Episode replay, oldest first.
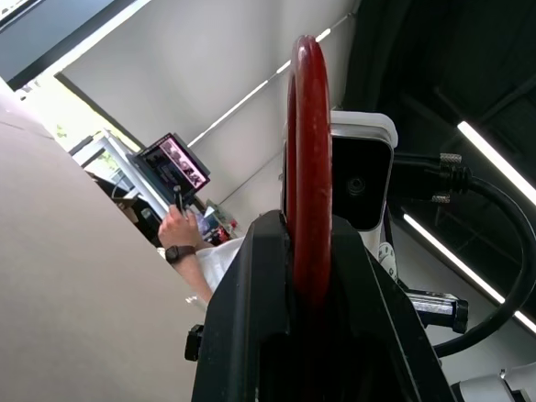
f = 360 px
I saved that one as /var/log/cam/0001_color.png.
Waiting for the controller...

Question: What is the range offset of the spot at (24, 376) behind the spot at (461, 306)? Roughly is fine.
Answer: 3 centimeters

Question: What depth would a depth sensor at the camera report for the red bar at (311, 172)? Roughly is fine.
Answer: 6 centimeters

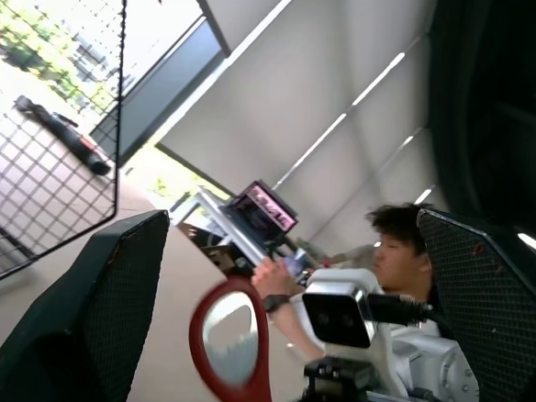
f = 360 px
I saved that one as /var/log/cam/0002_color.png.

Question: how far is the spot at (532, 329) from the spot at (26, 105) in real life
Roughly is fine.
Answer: 66 centimeters

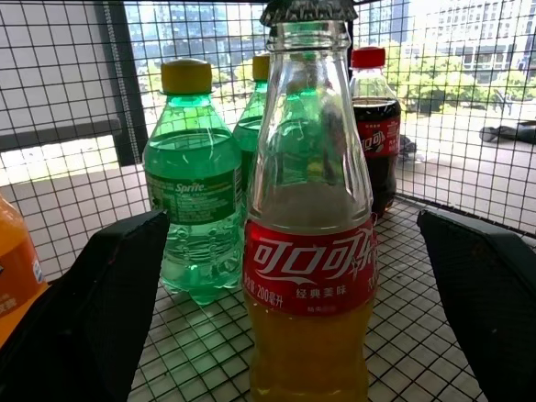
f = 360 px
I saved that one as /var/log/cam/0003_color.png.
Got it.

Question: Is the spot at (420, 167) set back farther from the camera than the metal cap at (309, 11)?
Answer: Yep

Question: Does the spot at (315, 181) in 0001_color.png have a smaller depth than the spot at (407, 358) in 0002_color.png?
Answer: Yep

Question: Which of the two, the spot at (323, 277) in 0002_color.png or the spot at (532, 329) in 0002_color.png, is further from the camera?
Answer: The spot at (323, 277) in 0002_color.png

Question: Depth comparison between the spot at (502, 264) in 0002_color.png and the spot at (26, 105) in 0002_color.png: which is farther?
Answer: The spot at (26, 105) in 0002_color.png

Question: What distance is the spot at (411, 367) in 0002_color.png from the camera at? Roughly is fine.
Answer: 27 centimeters

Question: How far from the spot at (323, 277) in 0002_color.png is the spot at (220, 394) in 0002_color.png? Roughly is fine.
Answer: 10 centimeters

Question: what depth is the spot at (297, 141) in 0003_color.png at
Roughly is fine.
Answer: 13 centimeters

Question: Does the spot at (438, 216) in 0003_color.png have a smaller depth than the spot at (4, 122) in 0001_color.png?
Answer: Yep

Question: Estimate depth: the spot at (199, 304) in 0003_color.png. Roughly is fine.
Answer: 25 centimeters

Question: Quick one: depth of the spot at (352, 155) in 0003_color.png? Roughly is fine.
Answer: 13 centimeters

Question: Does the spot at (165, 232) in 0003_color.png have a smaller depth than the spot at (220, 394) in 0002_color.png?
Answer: Yep

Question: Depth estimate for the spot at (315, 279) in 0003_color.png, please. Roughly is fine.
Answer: 13 centimeters

